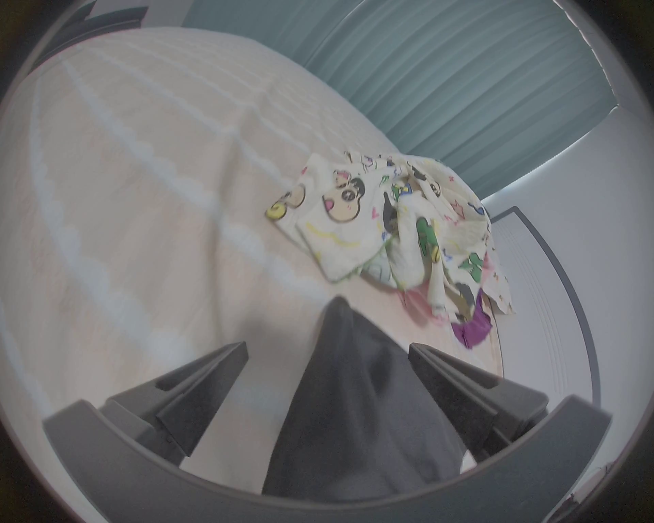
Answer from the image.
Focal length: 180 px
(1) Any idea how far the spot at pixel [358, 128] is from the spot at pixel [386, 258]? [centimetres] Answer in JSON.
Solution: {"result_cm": 50}
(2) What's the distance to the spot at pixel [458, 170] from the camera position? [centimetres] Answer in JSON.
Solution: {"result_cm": 109}
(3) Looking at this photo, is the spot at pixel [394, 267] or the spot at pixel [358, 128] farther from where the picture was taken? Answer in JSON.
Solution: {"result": "spot at pixel [358, 128]"}
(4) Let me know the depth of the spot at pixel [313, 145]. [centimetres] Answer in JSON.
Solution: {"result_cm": 22}
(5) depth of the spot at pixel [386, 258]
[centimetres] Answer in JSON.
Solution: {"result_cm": 15}
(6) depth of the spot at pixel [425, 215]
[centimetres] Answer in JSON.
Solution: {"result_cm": 17}
